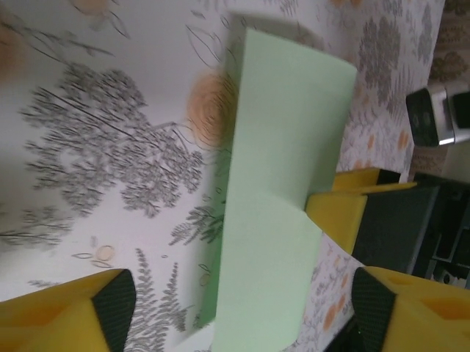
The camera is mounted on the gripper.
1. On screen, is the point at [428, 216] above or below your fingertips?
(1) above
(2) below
1
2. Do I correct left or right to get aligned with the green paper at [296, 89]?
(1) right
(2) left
1
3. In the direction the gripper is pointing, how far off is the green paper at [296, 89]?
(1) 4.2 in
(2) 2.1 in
1
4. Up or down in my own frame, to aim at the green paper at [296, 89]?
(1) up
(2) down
1
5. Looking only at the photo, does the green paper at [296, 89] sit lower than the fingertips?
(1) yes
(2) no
2
